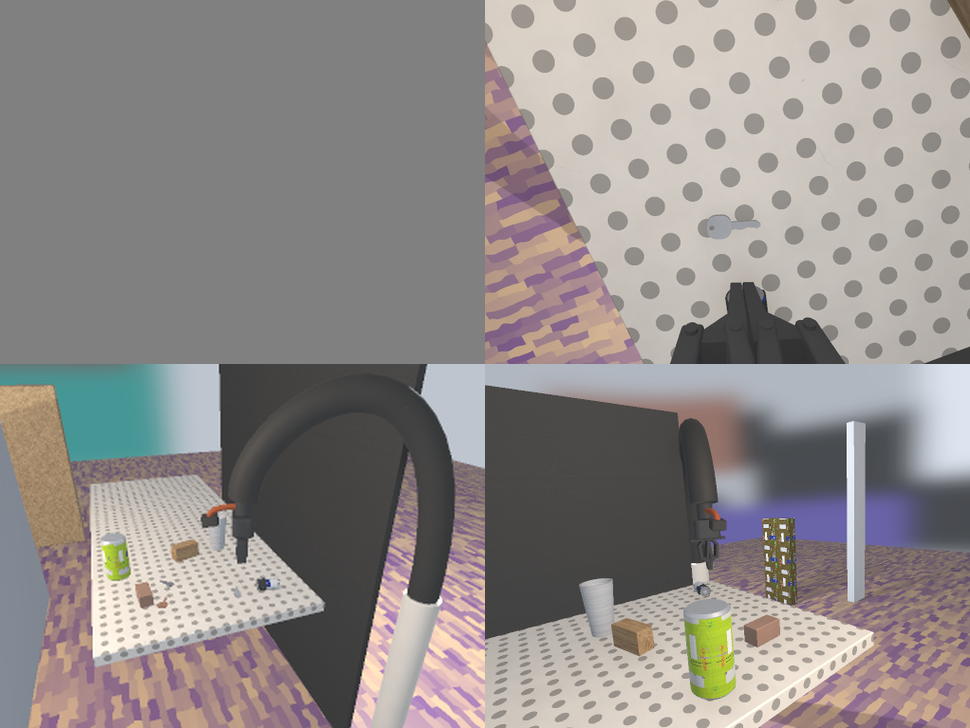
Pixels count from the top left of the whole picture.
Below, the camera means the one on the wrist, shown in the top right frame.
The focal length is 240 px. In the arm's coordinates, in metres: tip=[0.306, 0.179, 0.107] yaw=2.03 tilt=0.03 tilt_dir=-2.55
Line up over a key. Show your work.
Key: pixel (727, 226)
Going straight down, the gripper lands at: (731, 237)
Error right in the image: about -0.005 m
Error up in the image: about 0.011 m
Image right, in the arm's axes = (cos(yaw), sin(yaw)) = (cos(2.03), sin(2.03)) = (-0.443, 0.896)
Image up, in the arm's axes = (-sin(yaw), cos(yaw)) = (-0.896, -0.443)
Move = error right * image right + error up * image up = -0.005 * (-0.443, 0.896) + 0.011 * (-0.896, -0.443) = (-0.008, -0.009) m
New position = tip + move = (0.306, 0.179) + (-0.008, -0.009) = (0.298, 0.170) m
Distance to move = sqrt((-0.008)^2 + (-0.009)^2) = 0.012 m
Already lined up (within 0.02 m)? 0.012 < 0.02, so yes
